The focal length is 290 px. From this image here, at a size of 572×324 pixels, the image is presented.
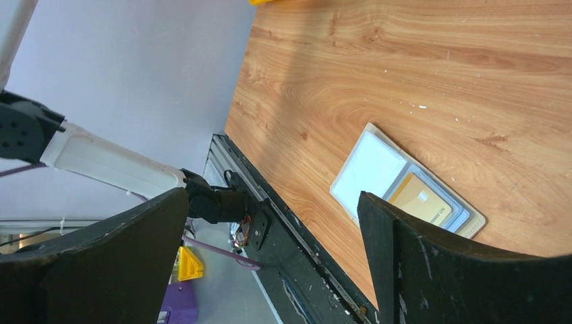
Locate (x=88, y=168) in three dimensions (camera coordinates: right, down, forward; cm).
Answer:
(-28.0, 1.1, 41.3)

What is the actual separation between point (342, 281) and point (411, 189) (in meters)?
0.16

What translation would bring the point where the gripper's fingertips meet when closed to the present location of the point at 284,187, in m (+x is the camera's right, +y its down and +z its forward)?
(0.009, 0.027, 0.341)

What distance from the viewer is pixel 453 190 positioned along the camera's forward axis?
10.03 inches

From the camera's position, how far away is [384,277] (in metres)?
0.11

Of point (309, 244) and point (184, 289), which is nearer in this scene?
point (309, 244)

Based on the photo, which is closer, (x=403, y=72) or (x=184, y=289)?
(x=403, y=72)

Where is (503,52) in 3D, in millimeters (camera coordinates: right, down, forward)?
(180, -88, 234)

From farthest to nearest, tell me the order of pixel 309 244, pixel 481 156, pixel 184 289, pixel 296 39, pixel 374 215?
pixel 184 289, pixel 296 39, pixel 309 244, pixel 481 156, pixel 374 215

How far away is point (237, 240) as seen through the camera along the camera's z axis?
59.8 cm

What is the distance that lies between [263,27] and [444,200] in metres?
0.53

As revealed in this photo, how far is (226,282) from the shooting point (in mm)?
641

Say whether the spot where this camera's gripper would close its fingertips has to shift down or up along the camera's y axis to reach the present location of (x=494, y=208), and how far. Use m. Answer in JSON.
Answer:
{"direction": "down", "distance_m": 0.020}

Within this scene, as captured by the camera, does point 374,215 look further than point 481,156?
No

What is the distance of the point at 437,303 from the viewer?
2.91 inches

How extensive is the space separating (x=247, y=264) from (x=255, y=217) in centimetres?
9.3

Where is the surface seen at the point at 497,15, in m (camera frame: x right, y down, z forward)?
(0.181, -0.122, 0.241)

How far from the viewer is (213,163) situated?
0.80m

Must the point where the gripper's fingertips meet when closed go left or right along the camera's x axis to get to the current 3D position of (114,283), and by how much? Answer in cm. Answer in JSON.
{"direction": "left", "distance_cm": 4.5}

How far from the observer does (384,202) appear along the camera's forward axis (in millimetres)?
122

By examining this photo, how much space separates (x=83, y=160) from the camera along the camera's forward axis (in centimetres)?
40.6

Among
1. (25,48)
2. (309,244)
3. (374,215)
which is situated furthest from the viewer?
(25,48)

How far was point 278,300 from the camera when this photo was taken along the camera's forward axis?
1.509 ft

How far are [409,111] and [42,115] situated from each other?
0.46 meters

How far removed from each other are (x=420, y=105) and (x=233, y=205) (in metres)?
0.38

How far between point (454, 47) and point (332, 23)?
0.20 metres

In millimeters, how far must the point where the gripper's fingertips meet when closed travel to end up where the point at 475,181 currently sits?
192
